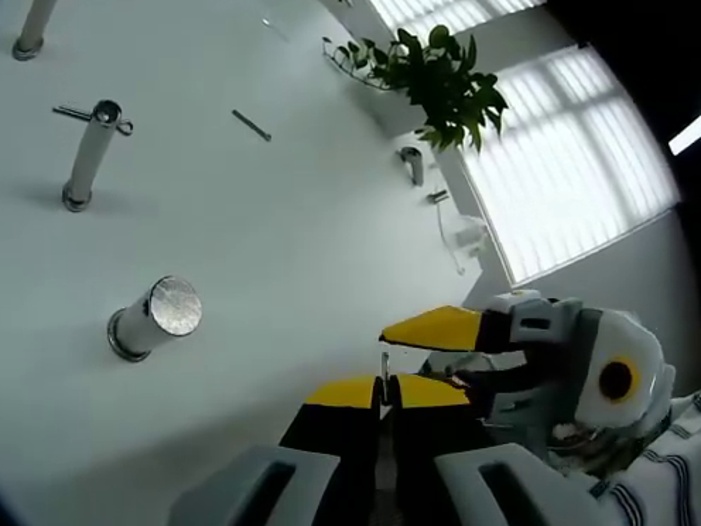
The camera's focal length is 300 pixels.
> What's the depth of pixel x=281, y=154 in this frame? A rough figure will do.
roughly 29 cm
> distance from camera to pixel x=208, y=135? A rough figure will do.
roughly 20 cm
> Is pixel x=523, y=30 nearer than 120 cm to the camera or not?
no
